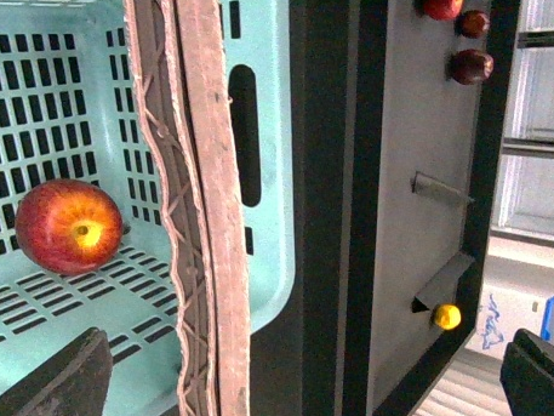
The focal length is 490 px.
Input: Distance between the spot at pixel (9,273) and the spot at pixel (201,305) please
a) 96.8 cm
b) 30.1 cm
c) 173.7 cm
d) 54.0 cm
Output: b)
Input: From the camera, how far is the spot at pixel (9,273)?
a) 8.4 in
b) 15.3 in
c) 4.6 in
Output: b)
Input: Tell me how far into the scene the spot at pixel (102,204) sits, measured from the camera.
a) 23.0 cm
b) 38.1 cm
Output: b)
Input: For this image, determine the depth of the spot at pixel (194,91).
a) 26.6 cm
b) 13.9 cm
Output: b)
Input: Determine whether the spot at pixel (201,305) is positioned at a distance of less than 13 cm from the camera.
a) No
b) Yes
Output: a)
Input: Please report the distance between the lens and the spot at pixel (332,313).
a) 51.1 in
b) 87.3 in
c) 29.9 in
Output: c)
